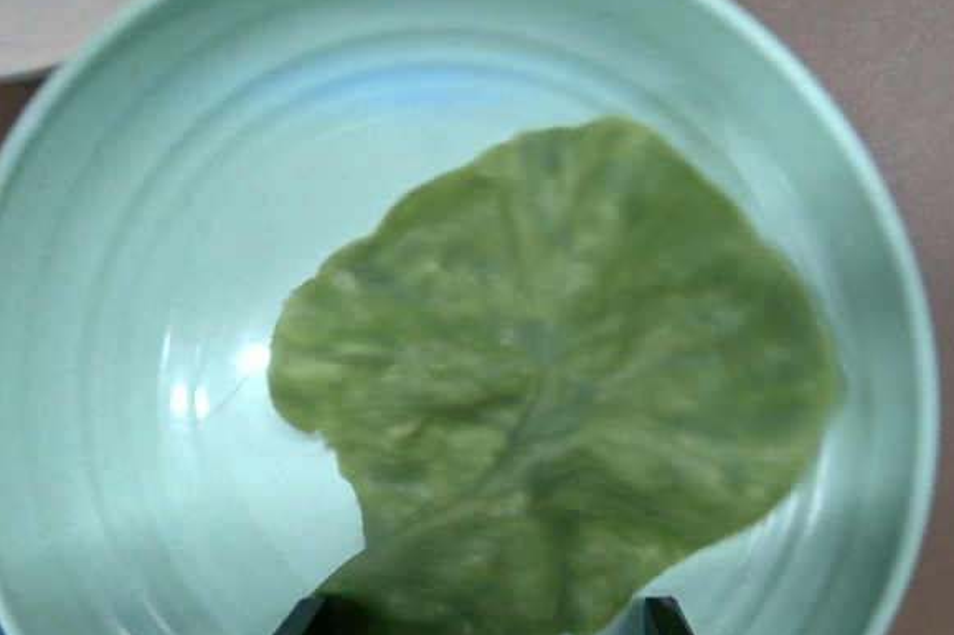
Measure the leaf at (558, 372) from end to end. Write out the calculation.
Real size ≈ 11.2 cm
Edges: (362, 510), (757, 234)
Apparent size = sqrt((757 - 362)^2 + (510 - 234)^2) = 482 px
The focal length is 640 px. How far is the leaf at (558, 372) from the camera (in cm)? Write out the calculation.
Distance from the camera = focal length * real size / apparent size = 640 * 11.2 / 482 = 14.9 cm
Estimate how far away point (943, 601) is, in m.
0.153
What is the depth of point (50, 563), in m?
0.145
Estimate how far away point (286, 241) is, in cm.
15.5
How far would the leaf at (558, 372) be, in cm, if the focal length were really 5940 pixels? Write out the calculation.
Distance from the camera = focal length * real size / apparent size = 5940 * 11.2 / 482 = 138.0 cm
